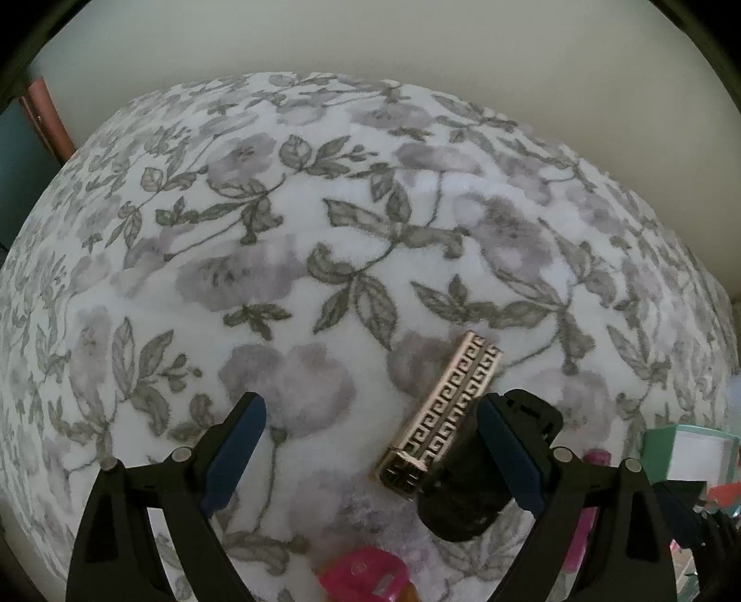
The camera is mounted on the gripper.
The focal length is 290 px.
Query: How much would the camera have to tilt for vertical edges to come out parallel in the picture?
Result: 66 degrees
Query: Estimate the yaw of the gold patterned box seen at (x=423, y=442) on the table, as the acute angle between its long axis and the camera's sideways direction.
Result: 53 degrees
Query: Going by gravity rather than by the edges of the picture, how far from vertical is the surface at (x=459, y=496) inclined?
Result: 71 degrees
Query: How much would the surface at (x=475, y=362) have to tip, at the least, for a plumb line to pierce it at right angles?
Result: 0 degrees
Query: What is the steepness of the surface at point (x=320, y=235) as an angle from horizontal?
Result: 0 degrees
